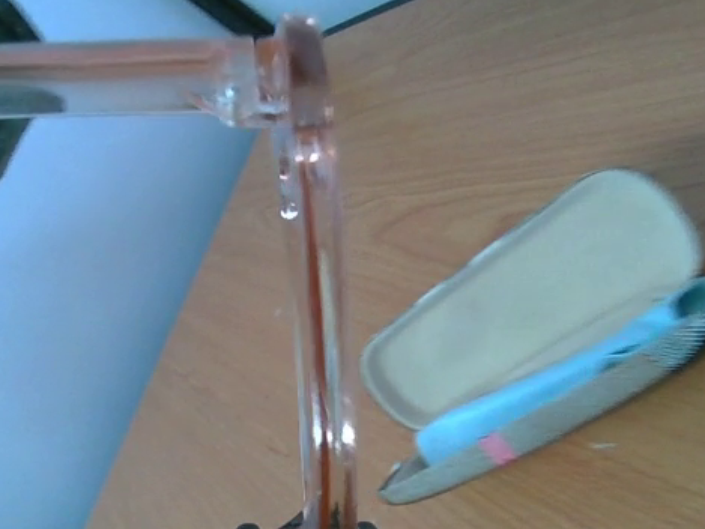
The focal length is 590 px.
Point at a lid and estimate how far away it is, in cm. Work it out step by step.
Position in the image: (614, 244)
Edge pixels: (382, 405), (676, 201)
Apparent size = √((676 − 382)² + (405 − 201)²) = 358 px
Real size ≈ 15.8 cm
Depth = focal length × real size / apparent size = 590 × 15.8 / 358 = 26.0 cm
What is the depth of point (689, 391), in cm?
21.7
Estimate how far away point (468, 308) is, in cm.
28.0
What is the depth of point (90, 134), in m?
0.67
